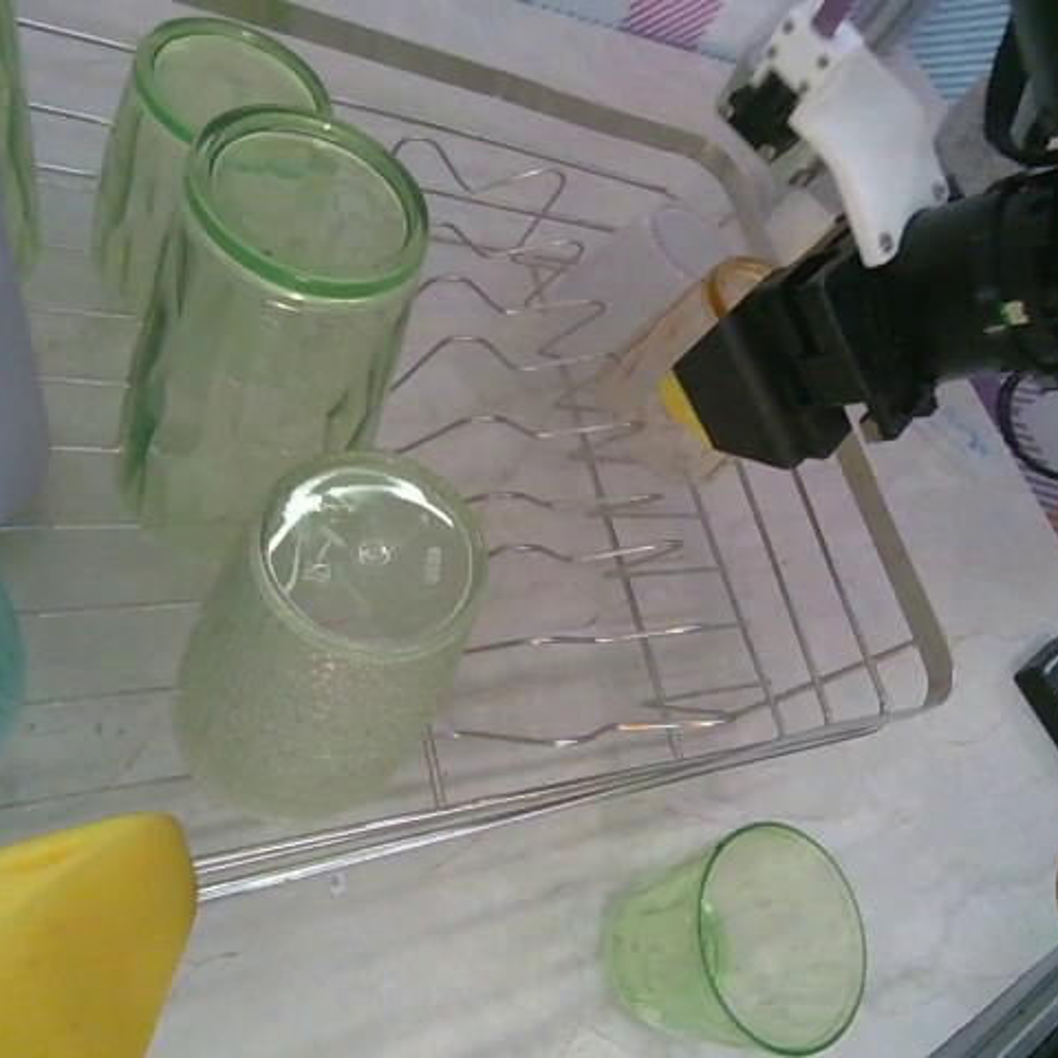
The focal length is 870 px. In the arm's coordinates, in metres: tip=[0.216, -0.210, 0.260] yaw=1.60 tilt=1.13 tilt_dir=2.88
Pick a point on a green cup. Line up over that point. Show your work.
Green cup: at (741, 948)
Going straight down, the gripper lands at: (212, 1025)
Error right in the picture ≈ 0.198 m
Error up in the picture ≈ 0.036 m
Picture right, in the arm's axes = (cos(yaw), sin(yaw)) = (cos(1.60), sin(1.60)) = (-0.029, 1.000)
Picture up, in the arm's axes = (-sin(yaw), cos(yaw)) = (-1.000, -0.029)
Move = error right × picture right + error up × picture up = 0.198 × (-0.029, 1.000) + 0.036 × (-1.000, -0.029) = (-0.042, 0.197) m
New position = tip + move = (0.216, -0.210) + (-0.042, 0.197) = (0.174, -0.013) m
Length of the move = √((-0.042)² + 0.197²) = 0.201 m
Lined up already (within 0.02 m)? 0.201 ≥ 0.02, so no
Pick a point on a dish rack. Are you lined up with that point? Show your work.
Dish rack: at (671, 633)
Going straight down, the gripper lands at: (212, 1025)
Error right in the picture ≈ 0.170 m
Error up in the picture ≈ 0.177 m
Picture right, in the arm's axes = (cos(yaw), sin(yaw)) = (cos(1.60), sin(1.60)) = (-0.029, 1.000)
Picture up, in the arm's axes = (-sin(yaw), cos(yaw)) = (-1.000, -0.029)
Move = error right × picture right + error up × picture up = 0.170 × (-0.029, 1.000) + 0.177 × (-1.000, -0.029) = (-0.182, 0.165) m
New position = tip + move = (0.216, -0.210) + (-0.182, 0.165) = (0.034, -0.045) m
Length of the move = √((-0.182)² + 0.165²) = 0.246 m
Lined up (within 0.02 m)? 0.246 ≥ 0.02, so no
